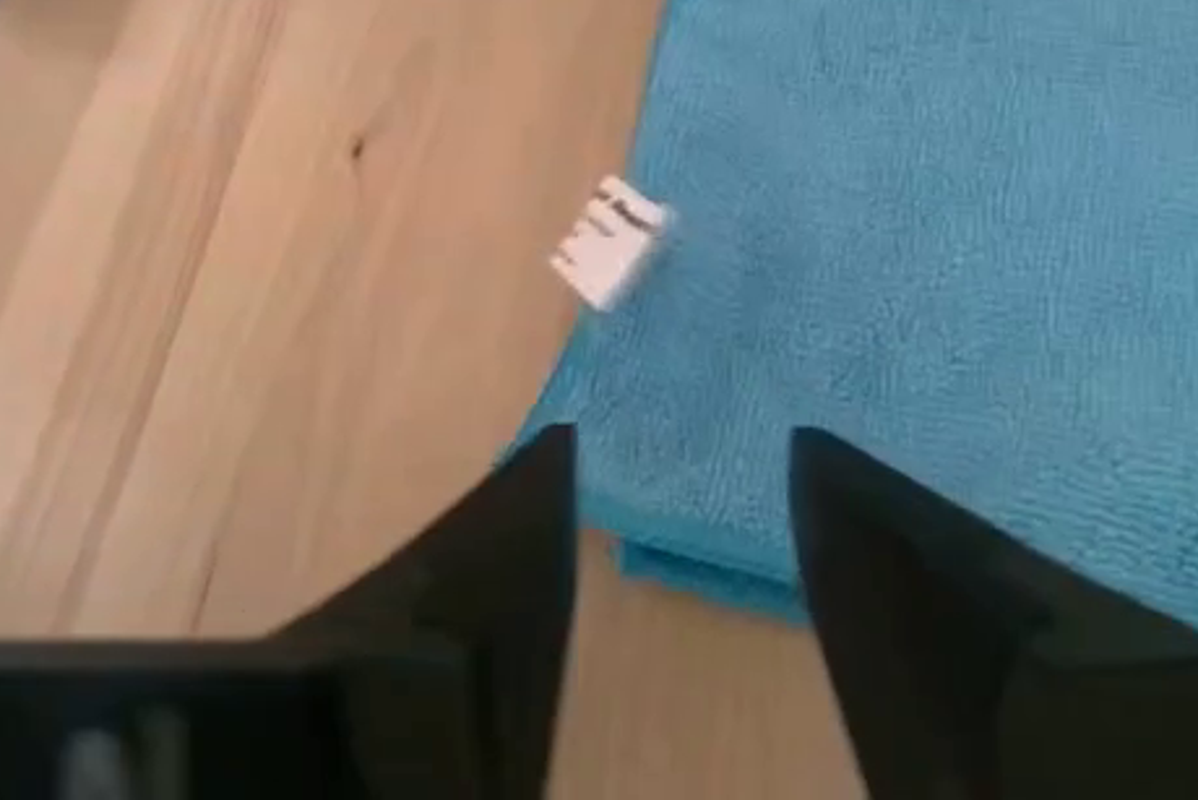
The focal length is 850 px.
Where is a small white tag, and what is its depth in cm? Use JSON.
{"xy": [600, 256], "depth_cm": 15.9}
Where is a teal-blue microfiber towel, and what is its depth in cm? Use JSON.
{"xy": [1045, 149], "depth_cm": 16.2}
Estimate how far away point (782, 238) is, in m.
0.166
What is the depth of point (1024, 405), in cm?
14.9
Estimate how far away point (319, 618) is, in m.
0.061
